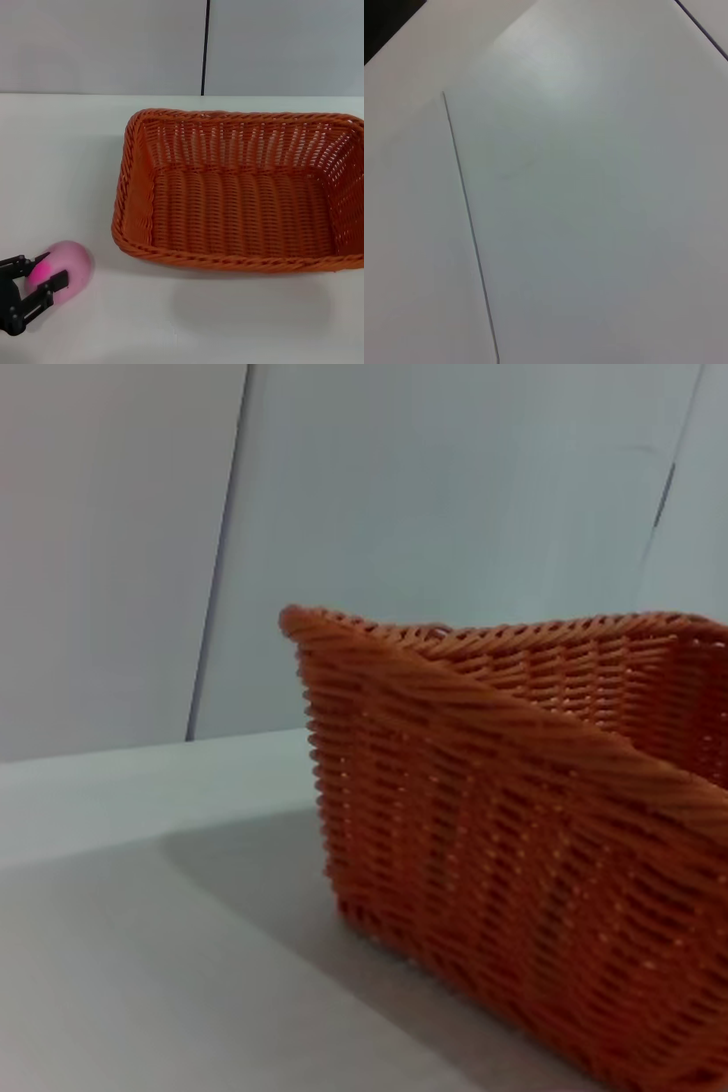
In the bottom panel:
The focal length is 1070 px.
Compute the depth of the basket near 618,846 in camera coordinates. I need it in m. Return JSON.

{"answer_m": 0.328}

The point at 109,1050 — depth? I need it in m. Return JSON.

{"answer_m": 0.343}

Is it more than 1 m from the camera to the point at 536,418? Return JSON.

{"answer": false}

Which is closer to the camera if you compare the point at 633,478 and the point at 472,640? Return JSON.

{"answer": "point at 472,640"}

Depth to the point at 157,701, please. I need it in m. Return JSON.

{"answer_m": 0.582}

